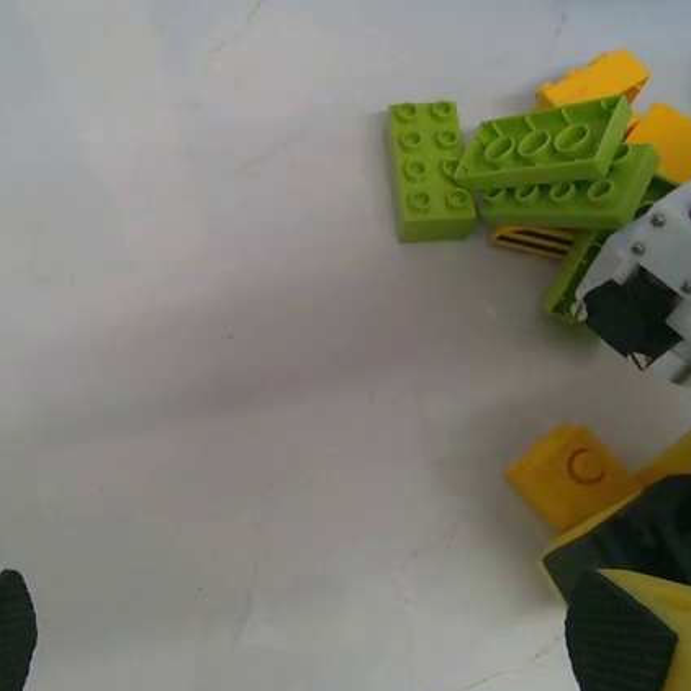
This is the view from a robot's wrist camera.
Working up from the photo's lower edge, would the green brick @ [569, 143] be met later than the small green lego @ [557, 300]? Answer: yes
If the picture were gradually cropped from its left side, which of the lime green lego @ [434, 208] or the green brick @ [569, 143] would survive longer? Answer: the green brick
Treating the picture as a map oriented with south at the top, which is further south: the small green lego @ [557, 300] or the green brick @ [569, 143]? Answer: the green brick
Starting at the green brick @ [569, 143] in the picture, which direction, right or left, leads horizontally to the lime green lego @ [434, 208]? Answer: left
